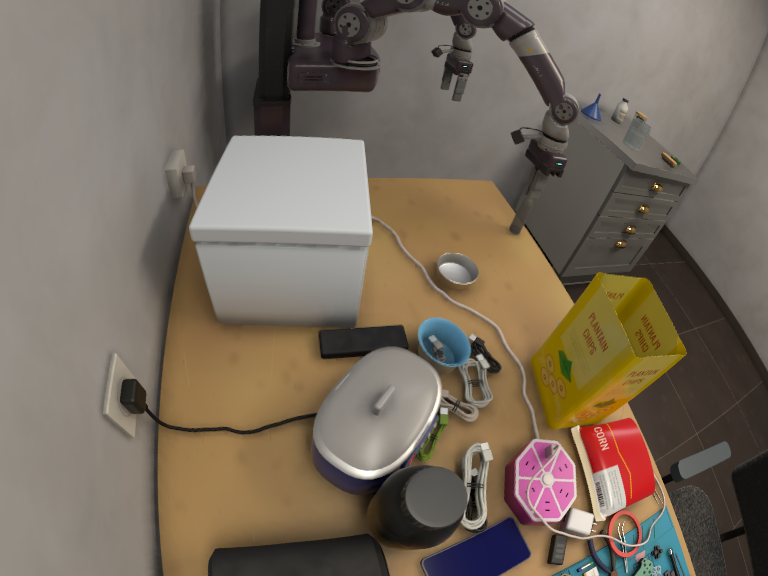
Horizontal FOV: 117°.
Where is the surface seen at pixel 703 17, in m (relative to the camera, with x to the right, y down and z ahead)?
(1.836, -1.554, 1.181)

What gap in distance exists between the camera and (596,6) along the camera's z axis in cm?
118.9

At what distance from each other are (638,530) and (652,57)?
2192mm

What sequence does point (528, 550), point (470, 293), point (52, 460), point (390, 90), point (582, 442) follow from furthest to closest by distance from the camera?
point (390, 90), point (470, 293), point (582, 442), point (528, 550), point (52, 460)

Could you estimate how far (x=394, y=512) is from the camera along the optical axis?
33.7cm

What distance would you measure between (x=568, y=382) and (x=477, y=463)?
19.3 cm

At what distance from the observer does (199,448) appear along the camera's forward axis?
18.63 inches

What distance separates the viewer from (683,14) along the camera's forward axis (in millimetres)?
1184

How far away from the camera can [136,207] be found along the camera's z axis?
490 mm

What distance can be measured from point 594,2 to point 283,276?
1.813 m

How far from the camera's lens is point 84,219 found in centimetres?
32.7

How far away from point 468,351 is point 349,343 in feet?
0.648

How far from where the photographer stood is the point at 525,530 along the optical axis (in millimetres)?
456

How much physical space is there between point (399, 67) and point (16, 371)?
1548 millimetres

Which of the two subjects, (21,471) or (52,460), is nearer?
(21,471)

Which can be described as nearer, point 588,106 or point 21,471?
point 21,471

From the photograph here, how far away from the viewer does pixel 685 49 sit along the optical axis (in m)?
1.359

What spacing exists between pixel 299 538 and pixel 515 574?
1.028ft

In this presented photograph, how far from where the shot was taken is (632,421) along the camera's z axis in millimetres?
551

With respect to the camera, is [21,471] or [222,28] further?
[222,28]

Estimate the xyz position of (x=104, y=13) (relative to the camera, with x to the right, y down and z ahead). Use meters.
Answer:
(-0.349, -0.343, 0.285)

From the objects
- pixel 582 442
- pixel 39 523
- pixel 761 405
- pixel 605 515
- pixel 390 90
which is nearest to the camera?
pixel 39 523

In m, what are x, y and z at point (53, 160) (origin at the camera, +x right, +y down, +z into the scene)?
(-0.323, -0.125, 0.252)
